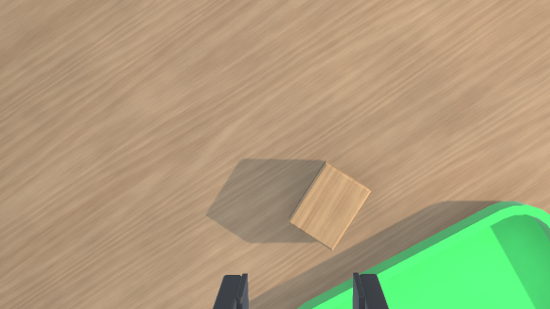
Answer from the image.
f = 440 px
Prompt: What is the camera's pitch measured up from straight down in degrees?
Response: 6°

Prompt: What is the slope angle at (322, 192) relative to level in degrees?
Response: 0°

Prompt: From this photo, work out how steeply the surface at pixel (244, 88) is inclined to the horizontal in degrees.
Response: 0°

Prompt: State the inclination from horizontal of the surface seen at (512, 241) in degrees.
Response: 0°

